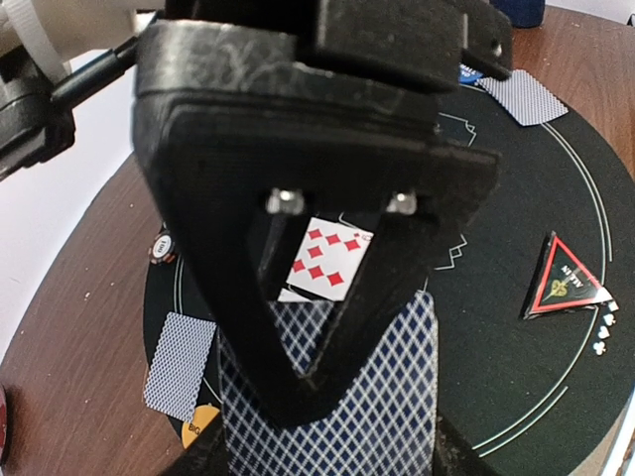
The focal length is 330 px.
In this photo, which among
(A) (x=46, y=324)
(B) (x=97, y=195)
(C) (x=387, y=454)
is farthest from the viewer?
(B) (x=97, y=195)

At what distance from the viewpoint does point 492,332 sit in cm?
19.6

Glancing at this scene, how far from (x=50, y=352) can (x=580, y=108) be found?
70.8 cm

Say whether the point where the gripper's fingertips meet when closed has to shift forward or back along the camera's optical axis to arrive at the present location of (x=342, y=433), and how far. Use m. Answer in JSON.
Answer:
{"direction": "back", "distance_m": 0.024}

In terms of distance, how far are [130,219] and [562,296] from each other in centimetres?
47.5

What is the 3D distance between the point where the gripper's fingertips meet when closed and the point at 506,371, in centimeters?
14.5

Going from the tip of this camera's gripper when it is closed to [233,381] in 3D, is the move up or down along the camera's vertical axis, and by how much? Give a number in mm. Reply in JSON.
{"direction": "up", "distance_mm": 22}

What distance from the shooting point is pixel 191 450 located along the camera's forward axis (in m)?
0.064

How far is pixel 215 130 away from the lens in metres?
0.041

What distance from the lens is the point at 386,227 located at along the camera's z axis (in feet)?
0.214

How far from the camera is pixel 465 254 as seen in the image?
0.228 meters

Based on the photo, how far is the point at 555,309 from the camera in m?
0.182

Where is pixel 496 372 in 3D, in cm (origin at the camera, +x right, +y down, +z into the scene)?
(10.8, 7.9, 18.3)

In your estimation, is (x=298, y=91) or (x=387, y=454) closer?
(x=298, y=91)

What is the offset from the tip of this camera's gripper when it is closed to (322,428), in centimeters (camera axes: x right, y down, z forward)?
(-0.2, -1.1, -2.3)

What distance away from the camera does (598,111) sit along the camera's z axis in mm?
247

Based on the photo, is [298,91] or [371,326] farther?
[371,326]

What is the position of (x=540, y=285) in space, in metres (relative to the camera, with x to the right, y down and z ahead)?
(0.142, 0.025, 0.190)

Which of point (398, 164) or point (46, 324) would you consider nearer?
point (398, 164)

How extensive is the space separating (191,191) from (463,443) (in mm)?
79

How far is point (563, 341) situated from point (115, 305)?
42.4cm

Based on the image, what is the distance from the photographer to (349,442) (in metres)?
0.069

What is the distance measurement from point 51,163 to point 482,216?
0.613 metres

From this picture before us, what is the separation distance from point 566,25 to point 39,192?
2.862 ft

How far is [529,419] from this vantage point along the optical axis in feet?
0.527

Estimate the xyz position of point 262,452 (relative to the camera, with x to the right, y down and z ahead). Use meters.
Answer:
(-0.015, 0.050, 0.070)

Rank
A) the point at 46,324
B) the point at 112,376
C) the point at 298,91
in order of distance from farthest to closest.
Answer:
the point at 46,324 → the point at 112,376 → the point at 298,91
